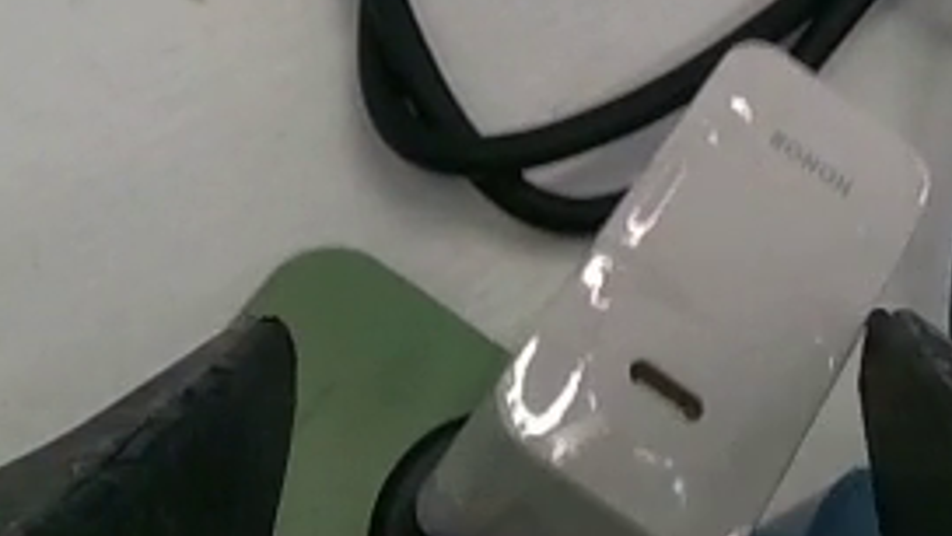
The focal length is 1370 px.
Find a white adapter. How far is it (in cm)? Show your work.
Pixel: (621, 464)
Edges: (579, 277), (803, 433)
Size in pixels = √((803 − 579)² + (433 − 277)²) = 273 px
Actual size ≈ 2.8 cm
Distance = focal length × actual size / size in pixels = 1370 × 2.8 / 273 = 14.1 cm
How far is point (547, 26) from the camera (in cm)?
25.0
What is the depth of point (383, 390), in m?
0.187
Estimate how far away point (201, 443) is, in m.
0.116
